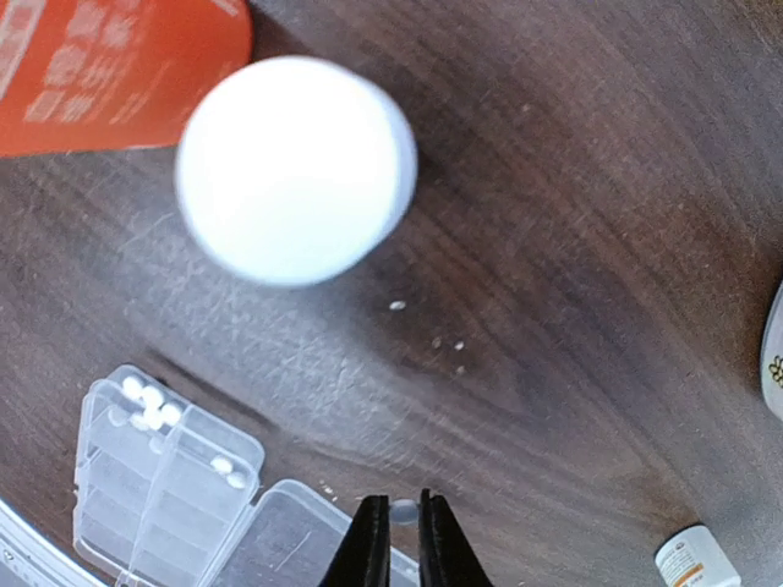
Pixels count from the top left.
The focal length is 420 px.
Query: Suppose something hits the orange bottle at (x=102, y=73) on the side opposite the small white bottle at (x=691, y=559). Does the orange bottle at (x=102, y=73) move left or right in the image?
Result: right
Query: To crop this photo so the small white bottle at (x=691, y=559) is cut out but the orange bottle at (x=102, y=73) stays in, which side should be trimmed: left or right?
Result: right
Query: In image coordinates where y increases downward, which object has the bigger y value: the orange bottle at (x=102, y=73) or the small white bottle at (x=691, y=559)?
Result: the small white bottle
